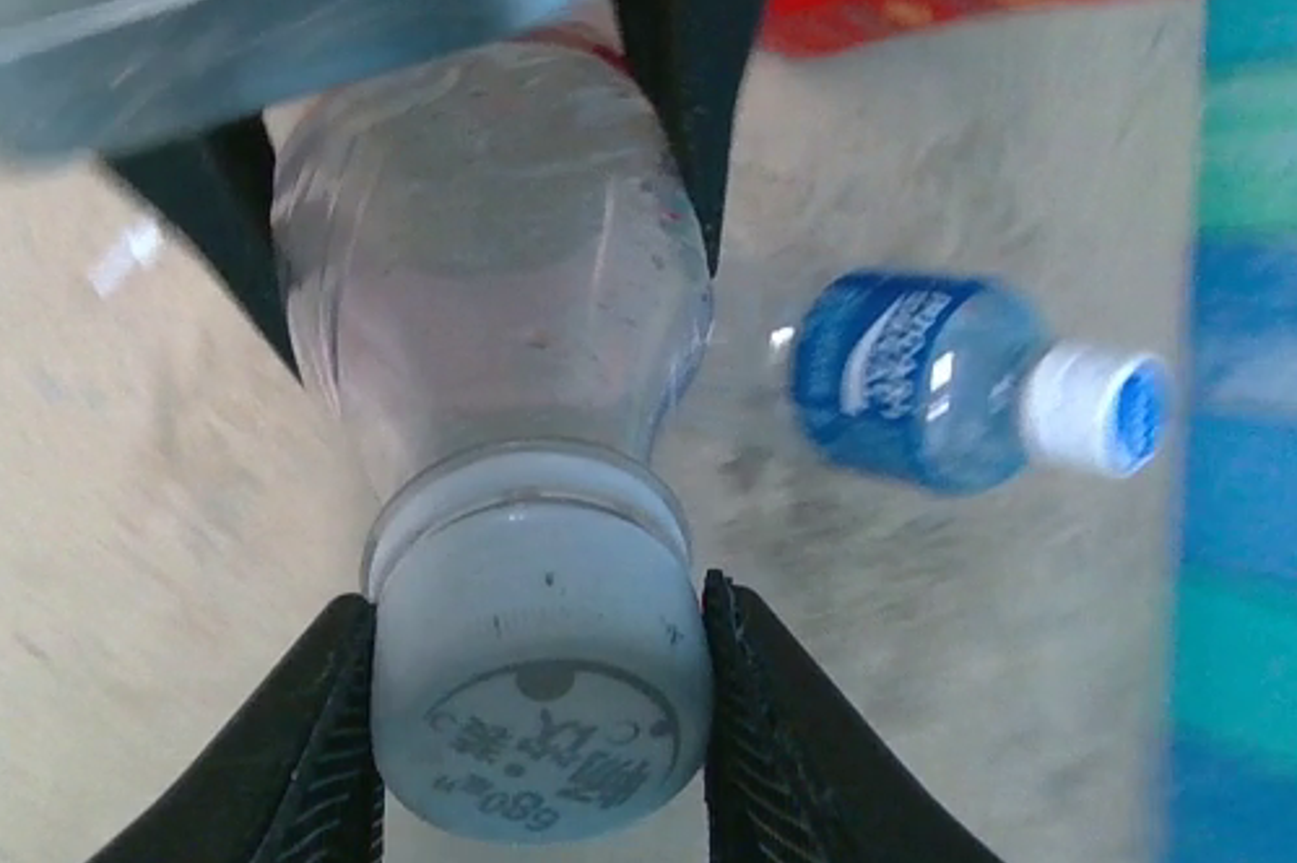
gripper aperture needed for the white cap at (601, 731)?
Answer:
0.028 m.
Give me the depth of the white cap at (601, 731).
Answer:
0.066 m.
